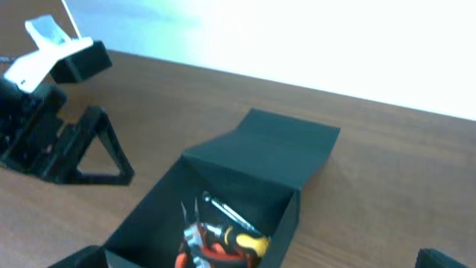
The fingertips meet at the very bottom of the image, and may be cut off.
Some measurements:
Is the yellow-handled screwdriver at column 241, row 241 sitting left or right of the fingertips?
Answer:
left
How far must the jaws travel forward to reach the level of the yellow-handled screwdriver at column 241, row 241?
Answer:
~264 mm
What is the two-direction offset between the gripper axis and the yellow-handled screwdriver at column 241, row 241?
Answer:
left by 26 mm / down by 220 mm
